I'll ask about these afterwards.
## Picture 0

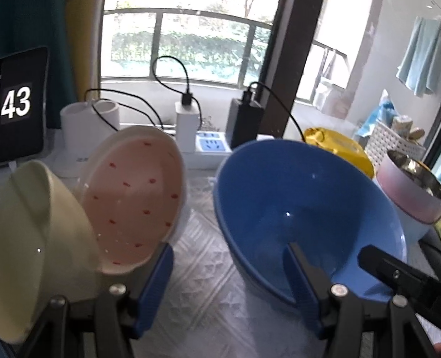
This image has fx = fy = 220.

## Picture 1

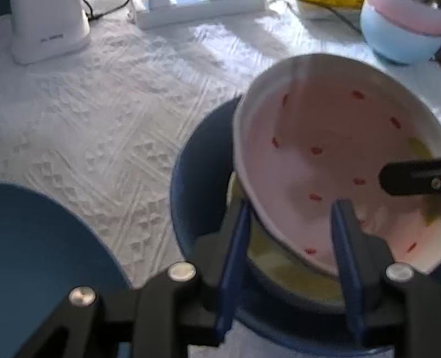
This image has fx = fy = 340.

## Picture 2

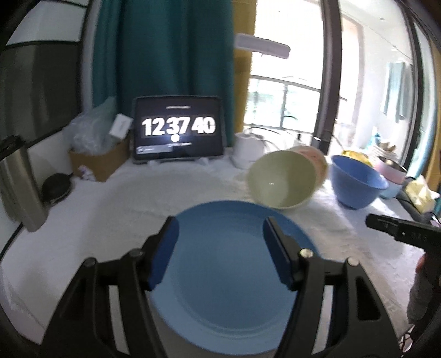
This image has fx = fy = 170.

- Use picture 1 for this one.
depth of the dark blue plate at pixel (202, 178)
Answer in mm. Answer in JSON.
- {"value_mm": 170}
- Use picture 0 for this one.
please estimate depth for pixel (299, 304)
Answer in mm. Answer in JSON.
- {"value_mm": 81}
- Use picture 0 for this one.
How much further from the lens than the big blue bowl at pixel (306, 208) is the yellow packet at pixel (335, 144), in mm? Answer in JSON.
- {"value_mm": 88}
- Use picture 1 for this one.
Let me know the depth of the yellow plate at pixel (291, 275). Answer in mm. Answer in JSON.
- {"value_mm": 134}
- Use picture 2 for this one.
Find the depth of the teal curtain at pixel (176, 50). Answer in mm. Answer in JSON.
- {"value_mm": 367}
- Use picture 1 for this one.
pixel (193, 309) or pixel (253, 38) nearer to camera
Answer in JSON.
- {"value": "pixel (193, 309)"}
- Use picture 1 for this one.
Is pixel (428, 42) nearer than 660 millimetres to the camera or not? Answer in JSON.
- {"value": true}
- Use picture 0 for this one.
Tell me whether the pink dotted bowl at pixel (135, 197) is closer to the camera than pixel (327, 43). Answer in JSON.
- {"value": true}
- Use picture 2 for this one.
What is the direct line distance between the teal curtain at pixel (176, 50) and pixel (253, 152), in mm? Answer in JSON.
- {"value_mm": 371}
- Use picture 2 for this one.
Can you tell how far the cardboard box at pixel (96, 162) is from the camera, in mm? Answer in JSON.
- {"value_mm": 290}
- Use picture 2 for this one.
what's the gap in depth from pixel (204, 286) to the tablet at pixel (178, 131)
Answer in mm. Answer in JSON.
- {"value_mm": 257}
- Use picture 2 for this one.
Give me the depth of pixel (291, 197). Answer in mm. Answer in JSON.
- {"value_mm": 287}
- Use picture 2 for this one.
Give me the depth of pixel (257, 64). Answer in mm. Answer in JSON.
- {"value_mm": 1638}
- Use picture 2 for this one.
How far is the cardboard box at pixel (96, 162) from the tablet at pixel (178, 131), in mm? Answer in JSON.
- {"value_mm": 217}
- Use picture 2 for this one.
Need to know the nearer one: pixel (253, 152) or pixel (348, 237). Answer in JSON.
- {"value": "pixel (348, 237)"}
